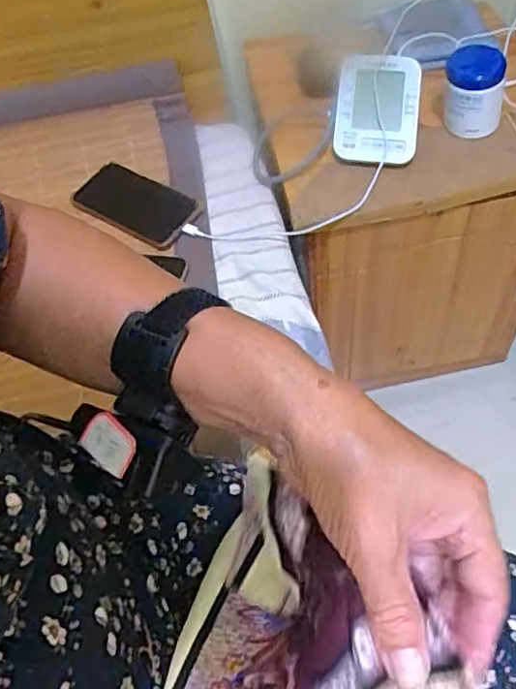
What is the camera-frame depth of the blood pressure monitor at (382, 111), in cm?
73.5
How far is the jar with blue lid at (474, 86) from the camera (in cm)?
74.5
